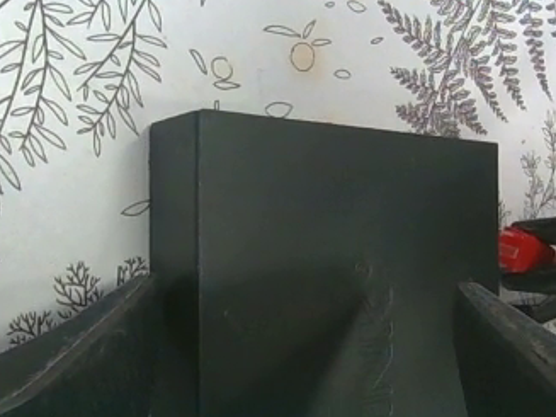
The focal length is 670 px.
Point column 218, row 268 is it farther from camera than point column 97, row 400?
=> Yes.
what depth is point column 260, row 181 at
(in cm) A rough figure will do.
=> The distance from the camera to point column 260, row 181 is 15 cm.
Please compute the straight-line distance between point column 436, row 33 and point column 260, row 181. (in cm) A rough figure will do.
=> Point column 436, row 33 and point column 260, row 181 are 10 cm apart.
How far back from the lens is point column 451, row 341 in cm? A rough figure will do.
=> Seen from the camera, point column 451, row 341 lies at a depth of 18 cm.
